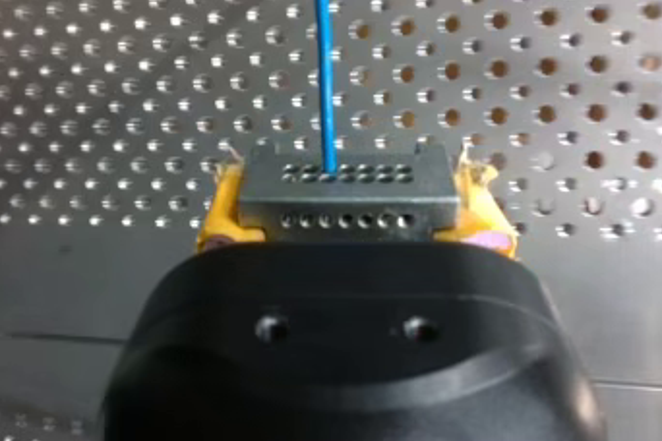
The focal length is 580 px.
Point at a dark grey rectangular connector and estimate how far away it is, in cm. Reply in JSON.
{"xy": [390, 200], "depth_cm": 12.2}
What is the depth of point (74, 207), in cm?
32.0
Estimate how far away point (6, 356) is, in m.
0.35
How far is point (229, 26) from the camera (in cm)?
27.9
